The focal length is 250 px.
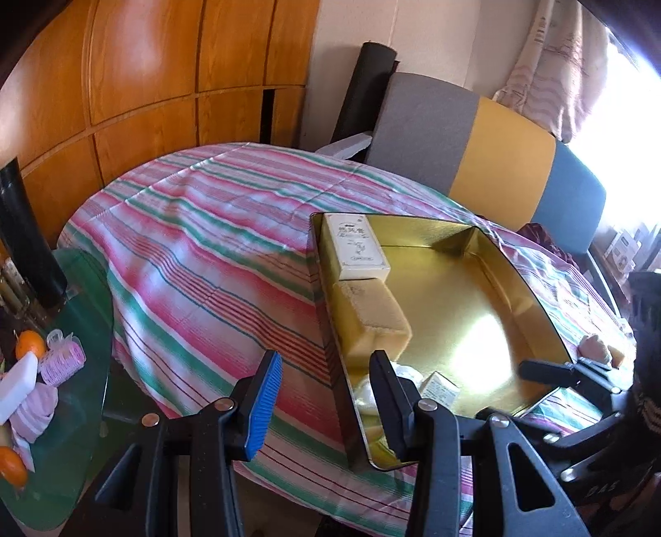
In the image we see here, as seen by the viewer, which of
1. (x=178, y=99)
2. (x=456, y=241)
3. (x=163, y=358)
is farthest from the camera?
(x=178, y=99)

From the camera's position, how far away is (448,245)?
0.374 meters

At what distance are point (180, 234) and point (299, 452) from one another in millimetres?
317

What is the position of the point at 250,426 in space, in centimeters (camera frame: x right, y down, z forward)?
(-2.3, 4.4, 6.9)

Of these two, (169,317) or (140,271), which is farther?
(140,271)

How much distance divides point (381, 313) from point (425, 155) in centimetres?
94.6

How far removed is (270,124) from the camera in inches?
39.45

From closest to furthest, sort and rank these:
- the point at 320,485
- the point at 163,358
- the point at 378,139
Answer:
the point at 320,485, the point at 163,358, the point at 378,139

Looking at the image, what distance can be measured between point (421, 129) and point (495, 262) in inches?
31.42

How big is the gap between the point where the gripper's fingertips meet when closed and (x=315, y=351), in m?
0.104

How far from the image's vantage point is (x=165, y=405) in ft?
0.582

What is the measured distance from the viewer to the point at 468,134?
2.469 feet

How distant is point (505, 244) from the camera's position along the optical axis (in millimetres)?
438

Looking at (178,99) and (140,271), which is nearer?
(140,271)

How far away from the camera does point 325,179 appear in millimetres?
493

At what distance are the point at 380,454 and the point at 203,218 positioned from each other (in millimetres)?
387

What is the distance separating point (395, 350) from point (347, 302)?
5.7cm

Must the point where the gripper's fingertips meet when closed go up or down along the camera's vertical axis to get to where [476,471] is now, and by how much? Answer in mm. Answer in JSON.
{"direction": "down", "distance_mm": 23}

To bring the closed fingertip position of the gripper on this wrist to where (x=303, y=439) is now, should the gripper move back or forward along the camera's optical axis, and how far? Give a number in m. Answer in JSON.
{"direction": "forward", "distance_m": 0.044}

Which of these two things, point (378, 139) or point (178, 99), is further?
point (378, 139)

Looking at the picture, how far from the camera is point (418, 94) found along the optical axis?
2.515 feet

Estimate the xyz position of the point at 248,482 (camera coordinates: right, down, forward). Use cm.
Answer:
(-6.1, 15.5, 15.2)

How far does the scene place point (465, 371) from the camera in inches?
9.16

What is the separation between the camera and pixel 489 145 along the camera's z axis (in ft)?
2.397

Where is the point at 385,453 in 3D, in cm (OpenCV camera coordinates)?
(4.9, 13.4, 17.1)

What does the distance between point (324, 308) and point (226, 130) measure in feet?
3.185

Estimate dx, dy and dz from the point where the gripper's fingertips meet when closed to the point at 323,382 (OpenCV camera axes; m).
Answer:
(-0.001, 0.047, 0.079)
